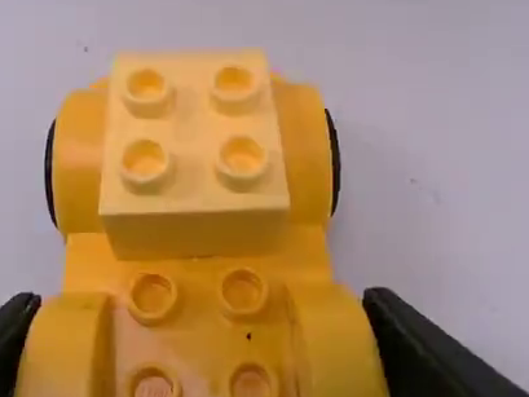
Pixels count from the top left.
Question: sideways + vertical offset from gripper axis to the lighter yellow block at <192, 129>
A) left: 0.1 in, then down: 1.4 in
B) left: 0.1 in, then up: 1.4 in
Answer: B)

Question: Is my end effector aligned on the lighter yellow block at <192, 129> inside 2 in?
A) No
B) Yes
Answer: B)

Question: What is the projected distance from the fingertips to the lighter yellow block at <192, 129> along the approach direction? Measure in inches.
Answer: 0.3 in.

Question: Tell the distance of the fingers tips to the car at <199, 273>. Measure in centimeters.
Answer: 1.4 cm.

